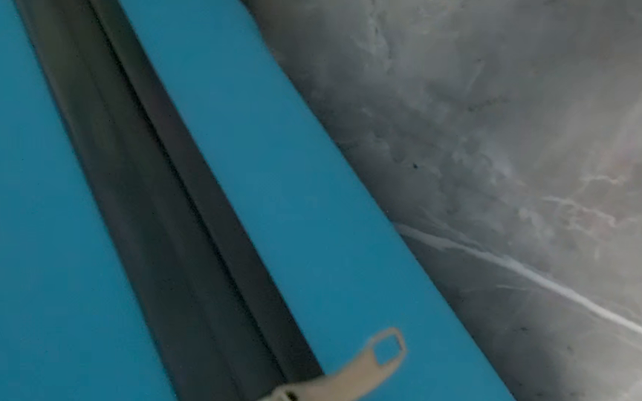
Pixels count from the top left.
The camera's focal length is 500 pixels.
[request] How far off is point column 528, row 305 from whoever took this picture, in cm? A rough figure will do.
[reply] Approximately 18 centimetres.
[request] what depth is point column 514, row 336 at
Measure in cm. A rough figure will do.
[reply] 18 centimetres, roughly.
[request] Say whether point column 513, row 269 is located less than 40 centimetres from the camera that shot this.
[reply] Yes.
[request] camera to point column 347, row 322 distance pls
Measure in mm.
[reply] 150 millimetres, roughly.
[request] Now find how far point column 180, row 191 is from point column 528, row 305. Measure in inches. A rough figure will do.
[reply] 5 inches
